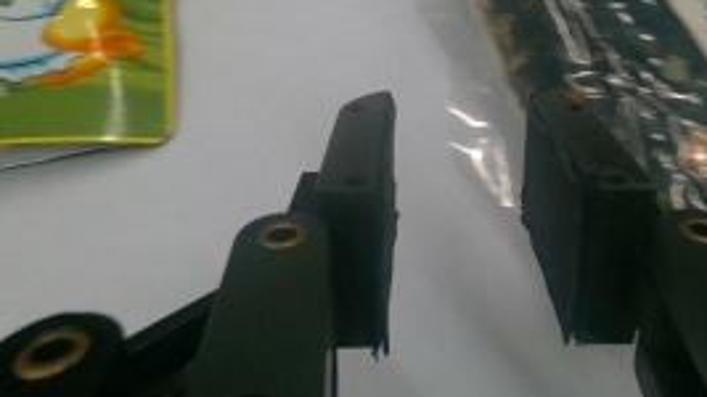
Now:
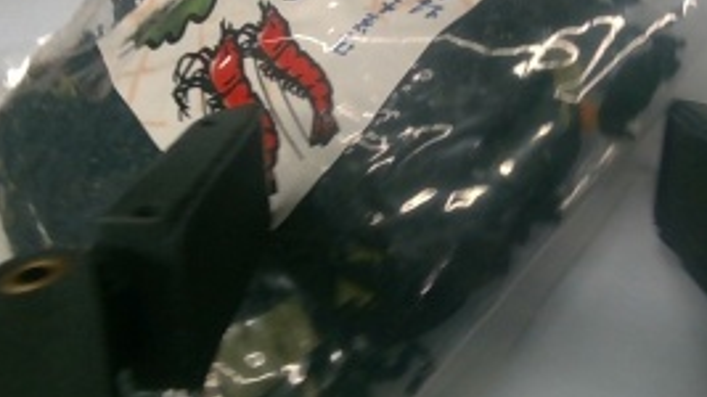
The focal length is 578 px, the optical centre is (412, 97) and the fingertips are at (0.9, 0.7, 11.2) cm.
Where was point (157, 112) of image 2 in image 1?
[692, 19]
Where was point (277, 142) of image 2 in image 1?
out of view
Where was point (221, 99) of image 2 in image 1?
out of view
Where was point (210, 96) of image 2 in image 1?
out of view
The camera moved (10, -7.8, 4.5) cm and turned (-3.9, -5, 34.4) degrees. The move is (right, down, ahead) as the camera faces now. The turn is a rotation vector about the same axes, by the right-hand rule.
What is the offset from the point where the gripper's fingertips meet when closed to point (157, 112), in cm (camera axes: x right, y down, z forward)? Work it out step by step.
Match in image 1: (692, 19)
Lens distortion: small
Corrected for the turn = (692, 19) rotated by (3.9, 5, -34.4) degrees = (648, -193)
Shift in x = 648 - 157 = 491 px
Pixels from centre = 648 - 412 = 236 px
Depth = (focal length * move right - pixels from centre * move ahead) / shift = (578 * 10 - 236 * 4.5) / 491 = (5780 - 1062) / 491 = 4718 / 491 = 9.6 cm
Right of the camera = (x - centre x) * depth / focal length = (157 - 412) * 9.6 / 578 = -4.2 cm
Down from the camera = (y - centre y) * depth / focal length = (112 - 97) * 9.6 / 578 = 0.2 cm
Offset = (right, down, depth) - fingertips = (-4.2, 0.2, 9.6) - (0.9, 0.7, 11.2) = (-5.1, -0.5, -1.6) cm
Between the fingers? no
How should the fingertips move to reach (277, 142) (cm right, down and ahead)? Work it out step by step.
Match in image 1: out of view, so can't triangulate
Depth: about 9.3 cm
Right of the camera = (x - centre x) * depth / focal length = (277 - 412) * 9.3 / 578 = -2.2 cm
Down from the camera = (y - centre y) * depth / focal length = (142 - 97) * 9.3 / 578 = 0.7 cm
Offset = (right, down, depth) - fingertips = (-2.2, 0.7, 9.3) - (0.9, 0.7, 11.2) = (-3.1, 0.0, -1.9) cm
Between the fingers? maybe
